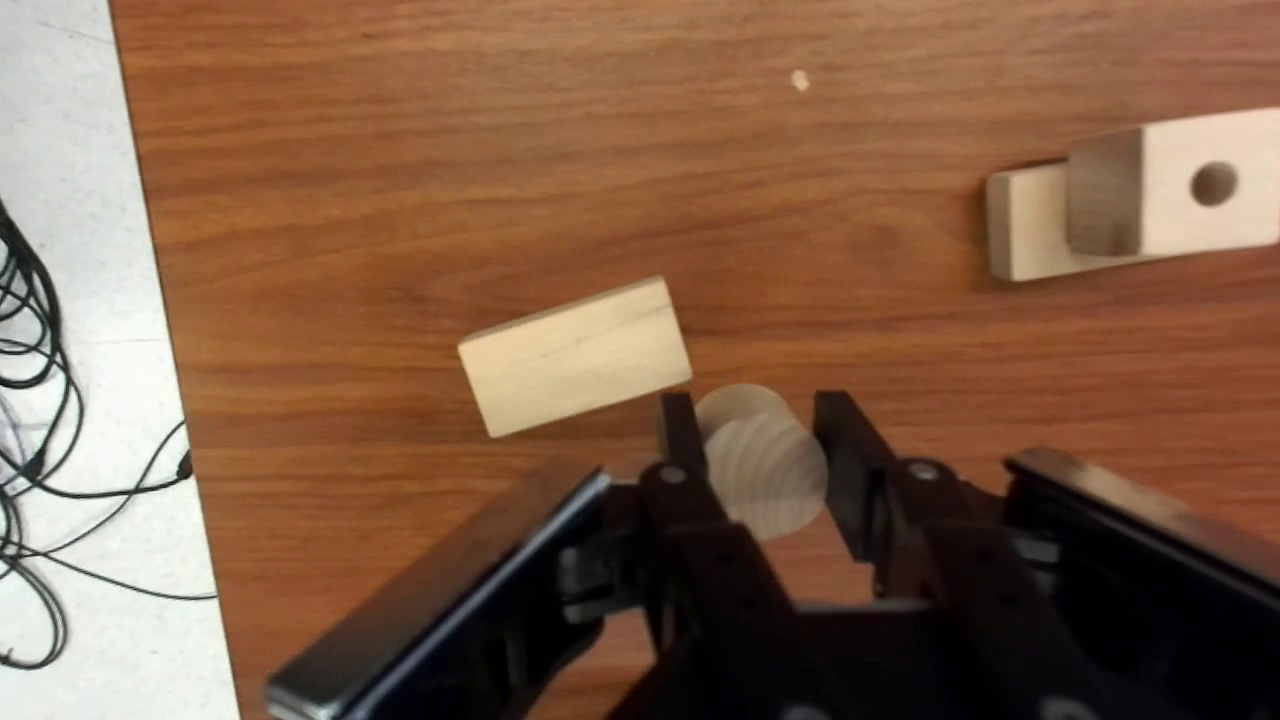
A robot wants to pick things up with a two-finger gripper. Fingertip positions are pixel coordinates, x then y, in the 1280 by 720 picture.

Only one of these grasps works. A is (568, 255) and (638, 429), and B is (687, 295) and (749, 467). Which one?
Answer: A

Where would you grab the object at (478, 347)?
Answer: [[553, 268], [608, 432]]

